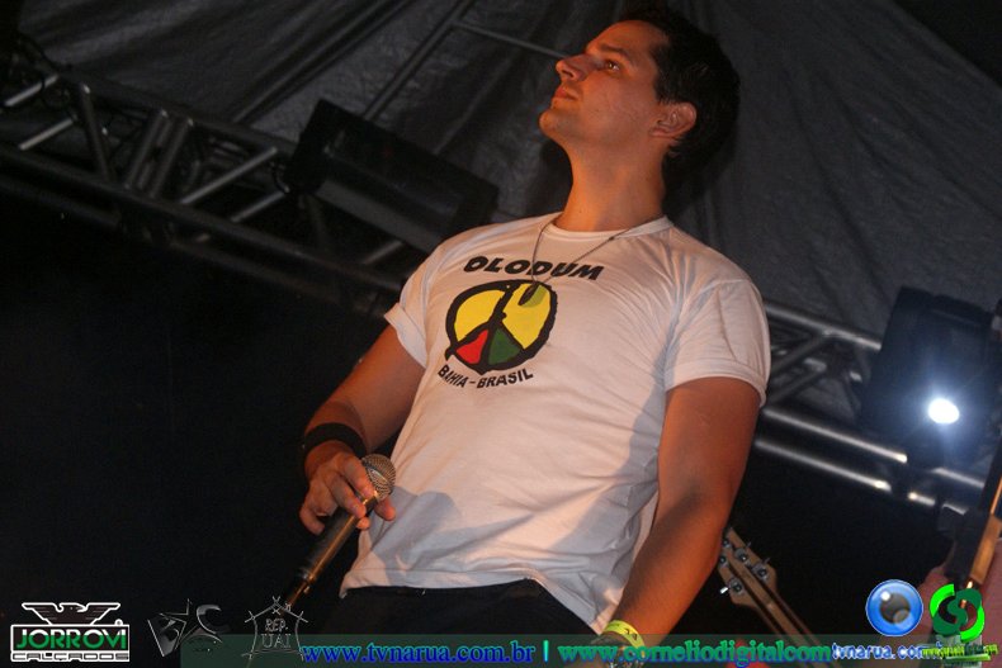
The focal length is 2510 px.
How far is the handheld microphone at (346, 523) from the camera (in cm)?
293.0
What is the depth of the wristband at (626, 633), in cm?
284.0
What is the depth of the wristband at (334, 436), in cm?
283.0
